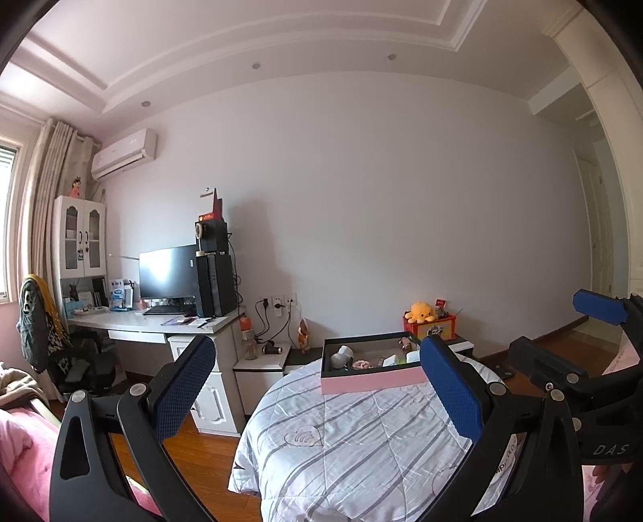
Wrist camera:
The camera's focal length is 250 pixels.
estimated depth of the spot at column 436, row 91: 1.6 meters
the spot at column 254, row 119 depth (from camera): 1.7 meters
the spot at column 173, row 428 compared to the spot at column 187, row 274, nearer: The spot at column 173, row 428
